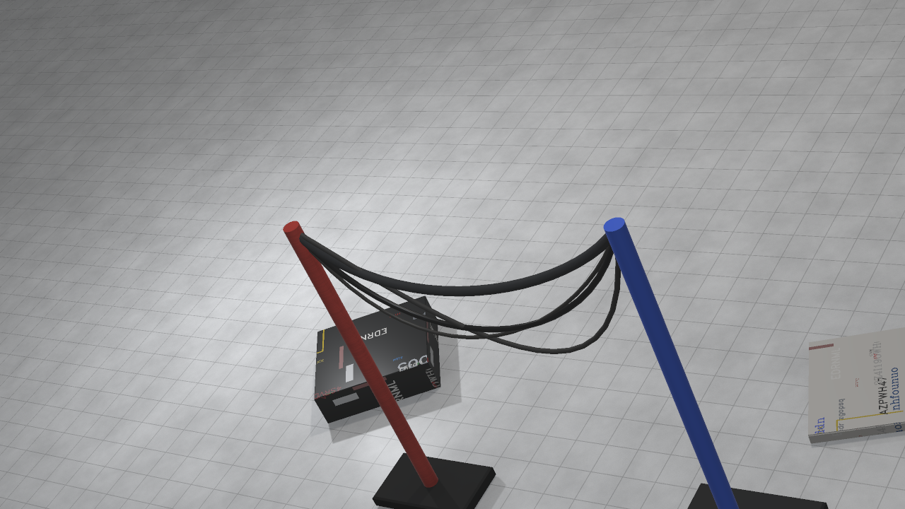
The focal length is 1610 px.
camera range to the box @ (391, 353)	1.8 metres
the point at (480, 486) depth	1.7 metres
closest to lens, the point at (392, 297) or the point at (628, 282)	the point at (628, 282)
